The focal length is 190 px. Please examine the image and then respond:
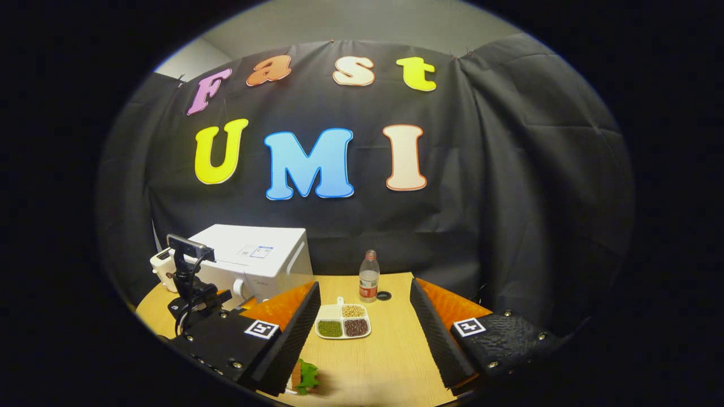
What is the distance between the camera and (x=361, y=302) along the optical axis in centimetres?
52.6

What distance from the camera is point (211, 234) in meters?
0.461

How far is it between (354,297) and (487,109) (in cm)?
99.3

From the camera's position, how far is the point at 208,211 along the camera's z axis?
1.899 ft

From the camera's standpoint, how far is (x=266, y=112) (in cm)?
54.8

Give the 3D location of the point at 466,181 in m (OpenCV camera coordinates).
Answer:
(0.429, -0.124, 0.656)

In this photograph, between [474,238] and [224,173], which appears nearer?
[224,173]

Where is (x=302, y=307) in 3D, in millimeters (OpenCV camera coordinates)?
(-40, 75, 96)

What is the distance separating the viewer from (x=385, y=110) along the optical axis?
611mm

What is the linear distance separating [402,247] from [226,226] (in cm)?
71.9

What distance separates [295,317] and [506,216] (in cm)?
73.8

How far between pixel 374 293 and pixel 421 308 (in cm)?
48.3

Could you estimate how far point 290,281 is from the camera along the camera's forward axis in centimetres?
39.8

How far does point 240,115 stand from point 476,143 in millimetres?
1013

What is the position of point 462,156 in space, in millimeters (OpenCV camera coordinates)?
(415, -240, 646)

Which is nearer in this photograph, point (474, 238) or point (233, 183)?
point (233, 183)

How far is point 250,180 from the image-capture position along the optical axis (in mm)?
596

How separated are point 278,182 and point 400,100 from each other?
608mm

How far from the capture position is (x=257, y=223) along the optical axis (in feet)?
2.071

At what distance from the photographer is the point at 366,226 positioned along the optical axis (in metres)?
0.682
